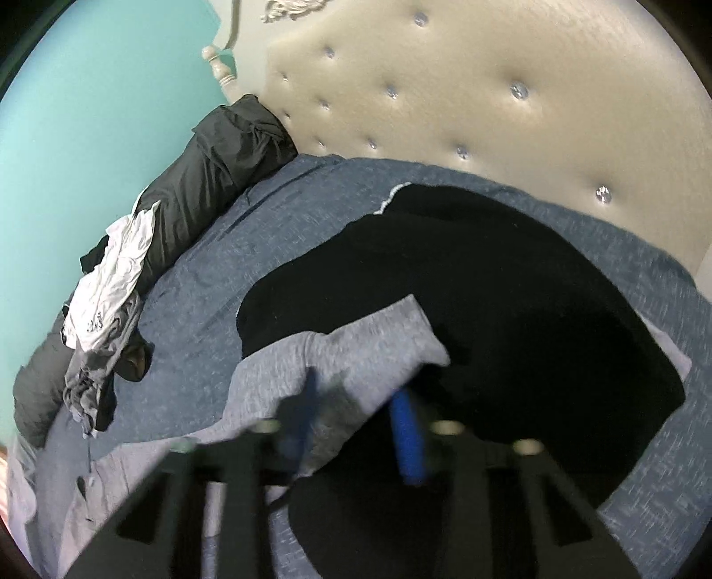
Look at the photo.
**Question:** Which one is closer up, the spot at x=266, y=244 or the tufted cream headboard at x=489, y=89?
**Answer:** tufted cream headboard at x=489, y=89

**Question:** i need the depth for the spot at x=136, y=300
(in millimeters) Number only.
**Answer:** 595

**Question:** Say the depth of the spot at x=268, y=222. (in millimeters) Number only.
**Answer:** 529

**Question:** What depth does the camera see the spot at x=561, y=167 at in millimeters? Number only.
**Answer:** 204

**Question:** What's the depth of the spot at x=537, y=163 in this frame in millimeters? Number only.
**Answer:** 228

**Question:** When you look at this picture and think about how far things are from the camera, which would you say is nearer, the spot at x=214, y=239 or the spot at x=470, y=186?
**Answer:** spot at x=470, y=186

